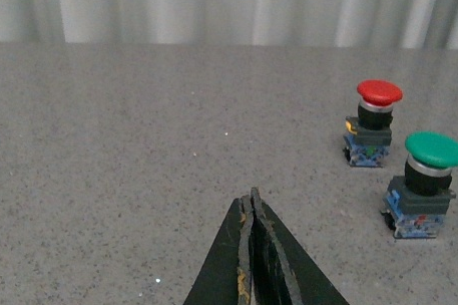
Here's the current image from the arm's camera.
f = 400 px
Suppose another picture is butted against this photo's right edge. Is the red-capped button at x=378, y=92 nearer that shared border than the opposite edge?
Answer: yes
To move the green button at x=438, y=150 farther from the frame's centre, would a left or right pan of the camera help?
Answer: left
